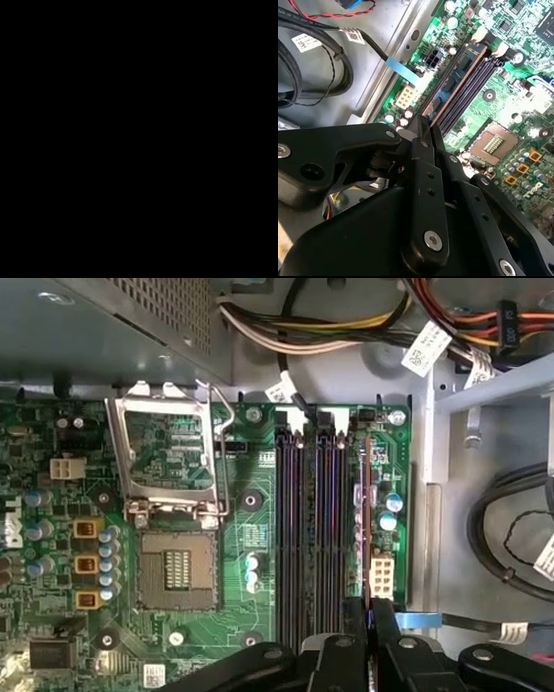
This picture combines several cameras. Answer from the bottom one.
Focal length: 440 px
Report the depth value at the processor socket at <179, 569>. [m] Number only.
0.22

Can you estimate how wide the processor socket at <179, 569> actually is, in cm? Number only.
4

